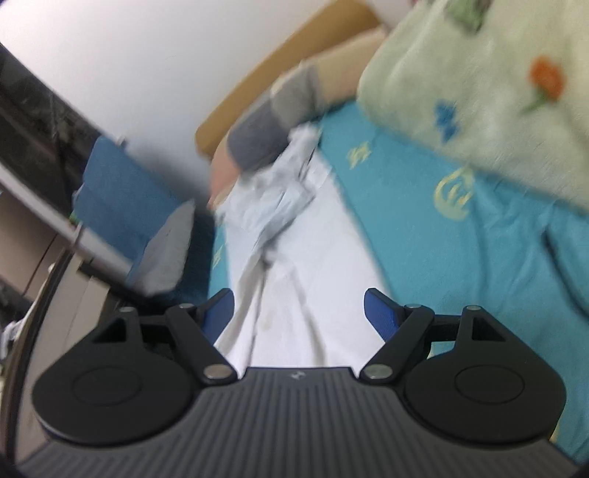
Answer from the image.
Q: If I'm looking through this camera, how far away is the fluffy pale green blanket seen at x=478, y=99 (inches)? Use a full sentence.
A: The camera depth at the fluffy pale green blanket seen at x=478, y=99 is 8.8 inches.
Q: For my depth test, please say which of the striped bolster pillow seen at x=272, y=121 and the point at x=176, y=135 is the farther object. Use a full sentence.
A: Seen from the camera, of the striped bolster pillow seen at x=272, y=121 and the point at x=176, y=135 the further one is the point at x=176, y=135.
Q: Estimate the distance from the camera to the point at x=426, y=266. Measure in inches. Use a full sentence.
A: The camera's distance to the point at x=426, y=266 comes out to 10.6 inches.
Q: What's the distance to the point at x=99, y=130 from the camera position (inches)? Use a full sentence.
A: The range from the camera to the point at x=99, y=130 is 40.3 inches.
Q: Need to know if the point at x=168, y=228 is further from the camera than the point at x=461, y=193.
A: Yep
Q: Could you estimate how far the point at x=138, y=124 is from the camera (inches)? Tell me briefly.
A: The point at x=138, y=124 sits 40.8 inches from the camera.
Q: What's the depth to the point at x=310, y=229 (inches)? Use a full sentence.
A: As far as I can tell, the point at x=310, y=229 is 16.6 inches from the camera.
